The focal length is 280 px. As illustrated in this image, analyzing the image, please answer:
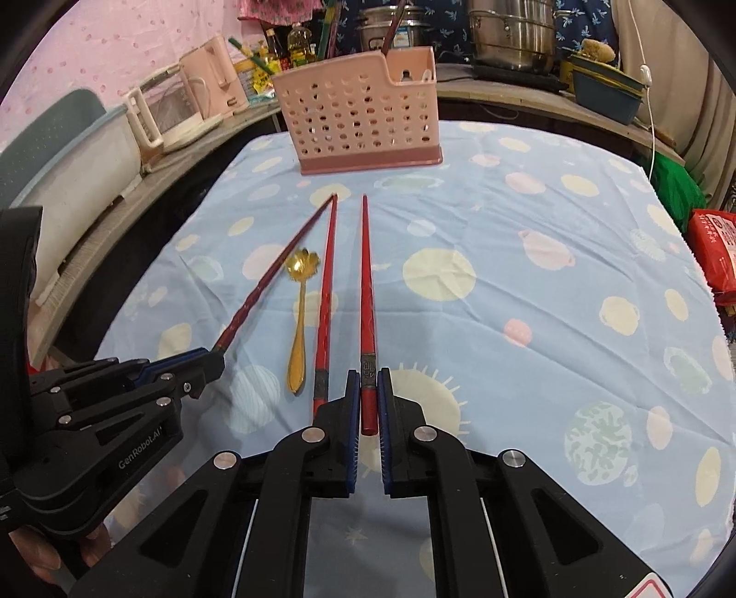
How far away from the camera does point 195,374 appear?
5.20 inches

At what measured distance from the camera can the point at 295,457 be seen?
65 mm

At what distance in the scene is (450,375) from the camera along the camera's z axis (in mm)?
154

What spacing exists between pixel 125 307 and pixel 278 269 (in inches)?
9.10

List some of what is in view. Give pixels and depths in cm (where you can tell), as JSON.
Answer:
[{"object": "holder", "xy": [362, 109], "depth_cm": 25.5}, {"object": "red bag", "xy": [717, 247]}]

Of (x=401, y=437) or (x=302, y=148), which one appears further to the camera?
(x=302, y=148)

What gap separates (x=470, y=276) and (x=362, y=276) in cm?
7.7

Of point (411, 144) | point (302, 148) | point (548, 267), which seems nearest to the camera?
point (548, 267)

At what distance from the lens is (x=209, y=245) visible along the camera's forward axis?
283 mm

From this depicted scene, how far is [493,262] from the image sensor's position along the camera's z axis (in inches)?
7.74

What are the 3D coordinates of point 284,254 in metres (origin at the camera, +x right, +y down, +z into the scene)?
(-0.075, -0.048, 0.236)

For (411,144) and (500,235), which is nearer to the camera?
(500,235)

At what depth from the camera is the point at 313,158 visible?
1.052 feet

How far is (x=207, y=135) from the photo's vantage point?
467 millimetres

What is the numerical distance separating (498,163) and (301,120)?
9.46 inches

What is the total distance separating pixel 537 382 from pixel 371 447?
10.0 cm

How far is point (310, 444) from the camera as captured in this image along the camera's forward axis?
0.070 meters

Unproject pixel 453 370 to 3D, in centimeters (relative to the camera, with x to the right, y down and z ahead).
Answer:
(4.7, 3.5, 15.5)
